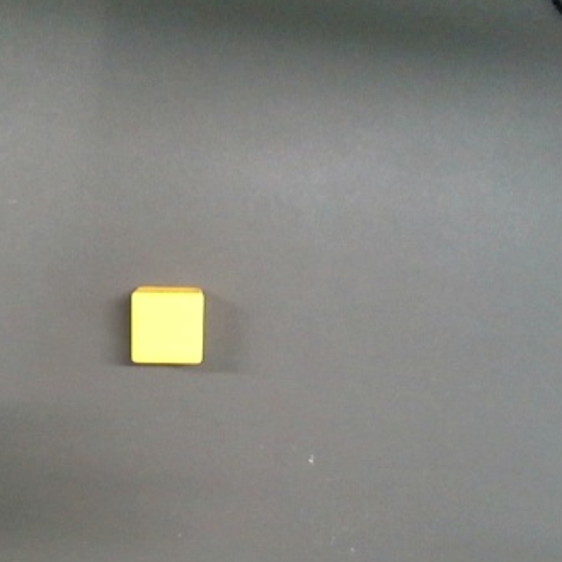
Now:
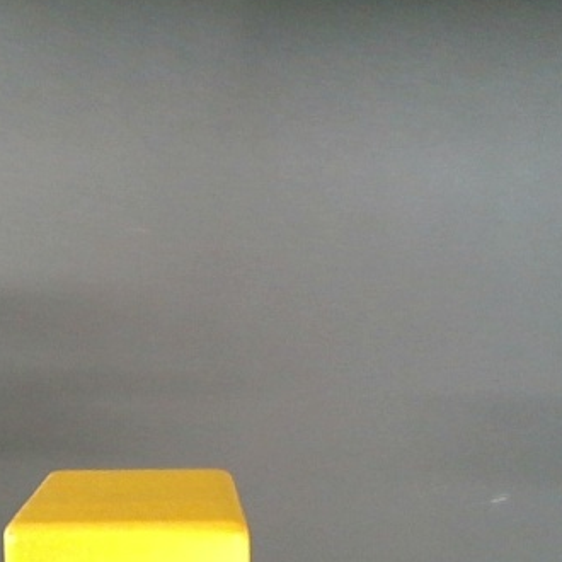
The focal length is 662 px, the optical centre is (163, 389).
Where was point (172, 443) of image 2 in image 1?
[33, 395]
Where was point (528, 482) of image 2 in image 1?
[337, 444]
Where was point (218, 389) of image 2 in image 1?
[74, 346]
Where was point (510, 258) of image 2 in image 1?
[313, 246]
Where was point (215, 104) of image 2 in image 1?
[78, 105]
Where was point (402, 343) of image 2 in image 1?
[229, 313]
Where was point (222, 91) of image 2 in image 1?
[84, 94]
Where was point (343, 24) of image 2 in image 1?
[179, 51]
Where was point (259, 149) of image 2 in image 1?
[113, 143]
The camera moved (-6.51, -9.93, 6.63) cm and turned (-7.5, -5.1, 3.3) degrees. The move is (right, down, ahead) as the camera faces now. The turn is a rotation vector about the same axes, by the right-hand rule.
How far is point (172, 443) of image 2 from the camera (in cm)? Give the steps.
Match in image 1: (33, 395)
Lens distortion: small
Corrected for the turn = (33, 395) rotated by (7.5, 5.1, -3.3) degrees = (91, 314)
Parallax in y = 314 − 443 = -129 px
Pixels from centre = 314 − 389 = -75 px
Depth = (focal length × move down − pixels from centre × move ahead) ÷ parallax = (662 × (-9.93) − (-75) × 6.63) ÷ (-129) = (-6573.66 − (-497.25)) ÷ (-129) = -6076.41 ÷ (-129) = 47.1 cm
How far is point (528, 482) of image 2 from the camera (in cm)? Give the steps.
Match in image 1: (337, 444)
Lens distortion: small
Corrected for the turn = (337, 444) rotated by (7.5, 5.1, -3.3) degrees = (402, 345)
Parallax in y = 345 − 482 = -137 px
Pixels from centre = 345 − 389 = -44 px
Depth = (focal length × move down − pixels from centre × move ahead) ÷ parallax = (662 × (-9.93) − (-44) × 6.63) ÷ (-137) = (-6573.66 − (-291.72)) ÷ (-137) = -6281.94 ÷ (-137) = 45.9 cm
